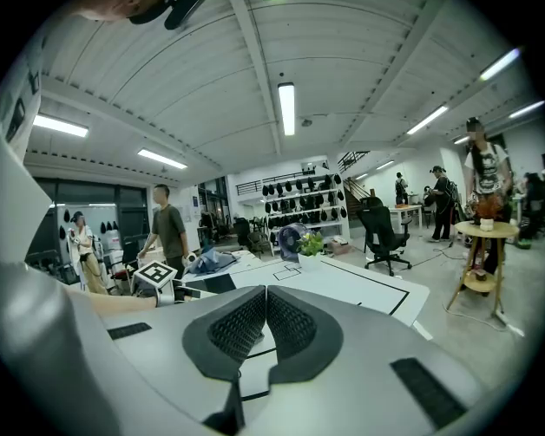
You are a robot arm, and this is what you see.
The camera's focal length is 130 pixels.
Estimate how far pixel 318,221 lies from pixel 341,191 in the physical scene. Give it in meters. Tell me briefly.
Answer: About 0.92 m apart.
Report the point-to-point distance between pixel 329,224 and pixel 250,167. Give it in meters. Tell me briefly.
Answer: It comes to 2.81 m.
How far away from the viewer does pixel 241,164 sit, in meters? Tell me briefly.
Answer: Depth: 3.89 m.
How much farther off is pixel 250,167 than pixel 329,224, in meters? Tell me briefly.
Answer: Around 0.97 m, I think.
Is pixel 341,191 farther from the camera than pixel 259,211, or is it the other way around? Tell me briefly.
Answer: The more distant is pixel 259,211.
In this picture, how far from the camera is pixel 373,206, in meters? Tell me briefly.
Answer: Looks like 1.40 m.
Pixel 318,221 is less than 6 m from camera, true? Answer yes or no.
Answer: Yes
